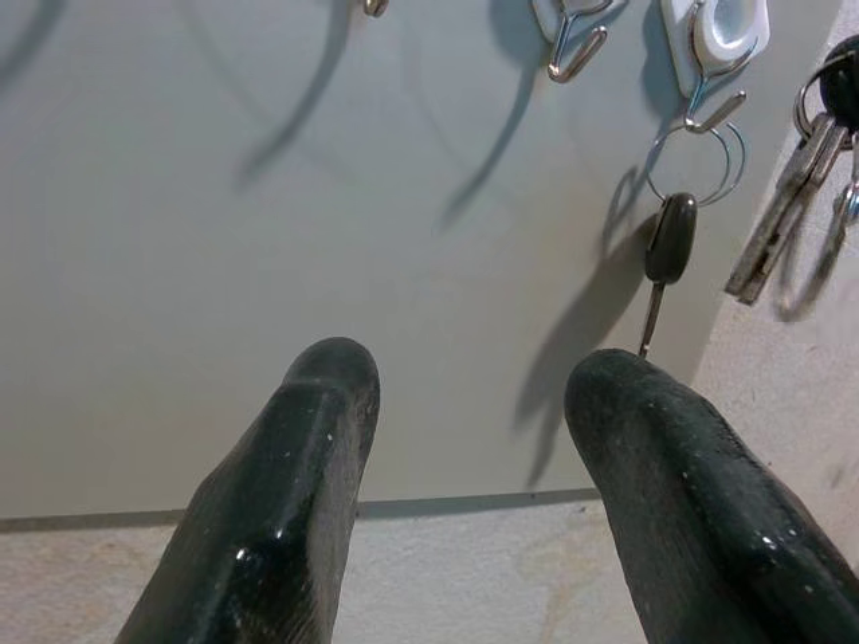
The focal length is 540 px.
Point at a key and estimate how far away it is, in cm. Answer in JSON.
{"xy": [669, 251], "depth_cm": 19.6}
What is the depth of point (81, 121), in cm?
13.8
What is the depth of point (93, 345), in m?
0.16
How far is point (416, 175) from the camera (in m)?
0.18
